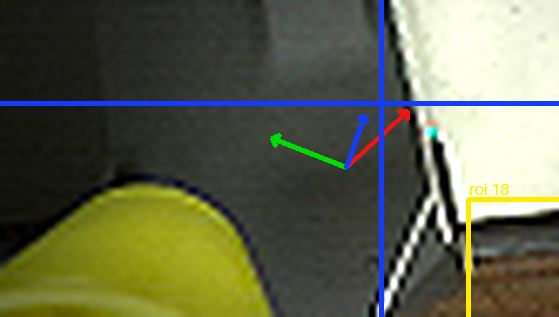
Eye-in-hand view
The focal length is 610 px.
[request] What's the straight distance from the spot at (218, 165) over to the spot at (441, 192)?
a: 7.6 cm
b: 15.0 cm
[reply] b
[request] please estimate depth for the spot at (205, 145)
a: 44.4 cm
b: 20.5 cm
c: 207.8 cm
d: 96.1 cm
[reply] a
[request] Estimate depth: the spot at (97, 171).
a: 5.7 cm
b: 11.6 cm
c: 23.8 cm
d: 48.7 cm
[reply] d
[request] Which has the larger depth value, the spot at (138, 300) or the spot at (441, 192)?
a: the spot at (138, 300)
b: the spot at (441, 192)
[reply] b
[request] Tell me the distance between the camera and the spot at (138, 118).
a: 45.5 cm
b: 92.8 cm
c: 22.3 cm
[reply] a
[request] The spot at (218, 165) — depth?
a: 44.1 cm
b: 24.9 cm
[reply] a
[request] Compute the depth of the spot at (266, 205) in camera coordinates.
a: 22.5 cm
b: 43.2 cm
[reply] b
